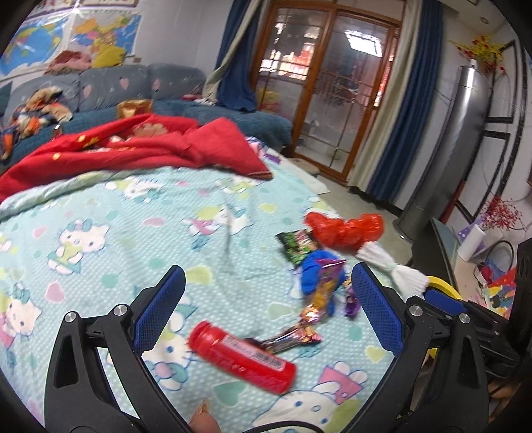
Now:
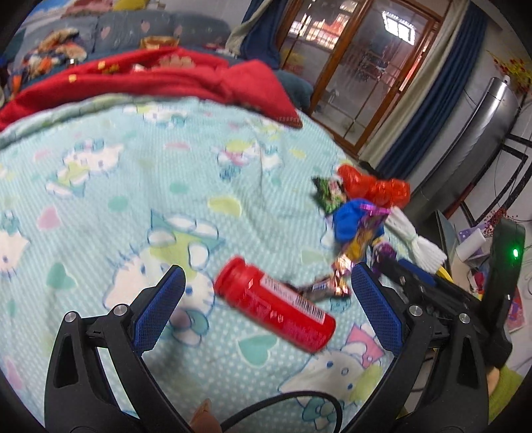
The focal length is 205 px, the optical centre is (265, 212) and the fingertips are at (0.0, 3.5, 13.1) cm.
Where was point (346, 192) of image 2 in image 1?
[316, 238]
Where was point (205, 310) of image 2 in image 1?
[184, 364]
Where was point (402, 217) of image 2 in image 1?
[377, 250]
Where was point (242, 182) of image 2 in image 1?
[211, 250]
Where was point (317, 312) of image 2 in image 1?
[276, 362]
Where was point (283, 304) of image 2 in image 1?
[243, 358]
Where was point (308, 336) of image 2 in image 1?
[270, 383]
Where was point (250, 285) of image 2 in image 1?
[214, 344]
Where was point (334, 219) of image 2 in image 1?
[302, 271]
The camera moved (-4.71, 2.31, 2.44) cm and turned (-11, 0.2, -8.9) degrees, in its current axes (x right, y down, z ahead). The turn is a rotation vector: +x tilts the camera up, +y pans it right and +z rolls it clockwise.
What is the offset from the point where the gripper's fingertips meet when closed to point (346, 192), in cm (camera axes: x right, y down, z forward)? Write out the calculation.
In image 1: (316, 238)
Lens distortion: too large to triangulate
Depth ~ 29.5 cm
Right of the camera ~ 12.3 cm
Down from the camera ~ -3.1 cm
From the fingertips = (right, down, depth) - fingertips = (12.3, -3.1, 29.5) - (0.0, 3.5, 13.1) = (12.3, -6.6, 16.4) cm
Is that point where the fingertips would close? no
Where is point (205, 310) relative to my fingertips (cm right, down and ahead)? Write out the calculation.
In image 1: (184, 364)
Lens distortion: too large to triangulate
Depth ~ 13.2 cm
Right of the camera ~ -4.4 cm
Down from the camera ~ 7.1 cm
From the fingertips = (right, down, depth) - fingertips = (-4.4, 7.1, 13.2) - (0.0, 3.5, 13.1) = (-4.4, 3.6, 0.1) cm
Is that point where the fingertips would close? no
